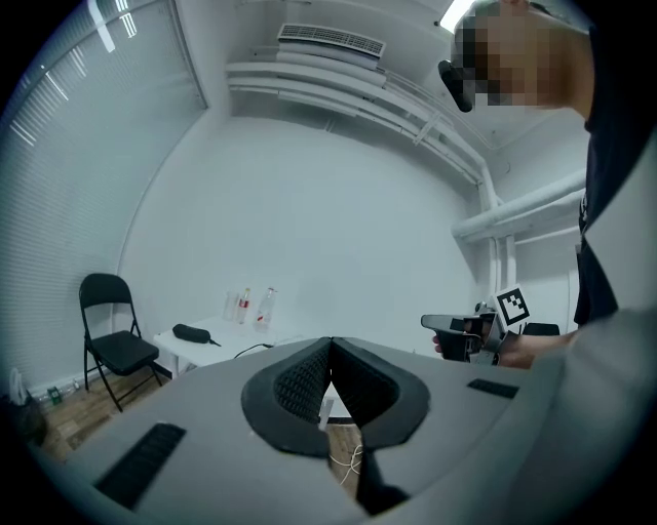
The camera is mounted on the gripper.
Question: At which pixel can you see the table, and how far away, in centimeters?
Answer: (204, 354), 46 cm

